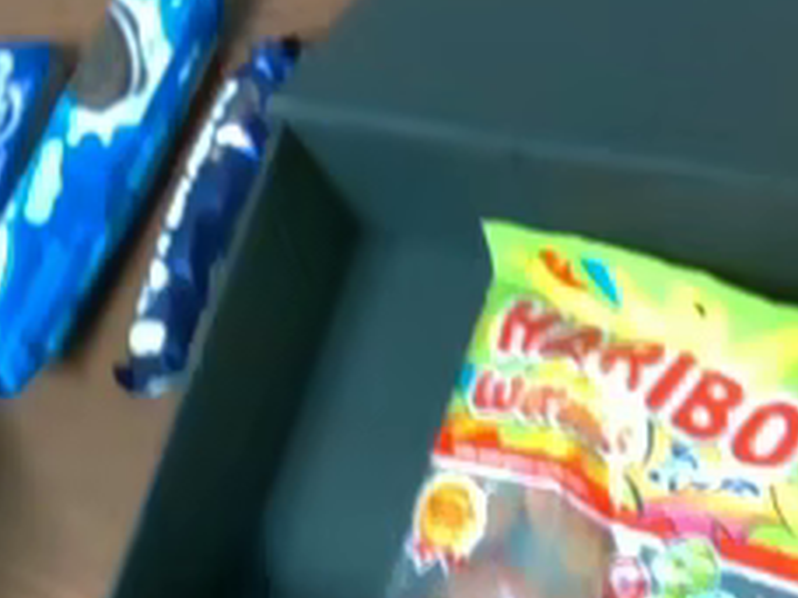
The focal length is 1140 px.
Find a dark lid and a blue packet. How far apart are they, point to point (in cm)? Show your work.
Dark lid: pixel (715, 8), depth ≈ 34.6 cm
Blue packet: pixel (61, 229), depth ≈ 42.4 cm
Gap in the image plane ≈ 22.7 cm
Depth gap = 42.4 - 34.6 = 7.8 cm
Total distance = √(gap in the image plane² + depth gap²) = √(22.7² + 7.8²) = 24.0 cm
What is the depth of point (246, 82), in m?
0.423
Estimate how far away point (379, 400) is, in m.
0.405
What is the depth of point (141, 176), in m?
0.435
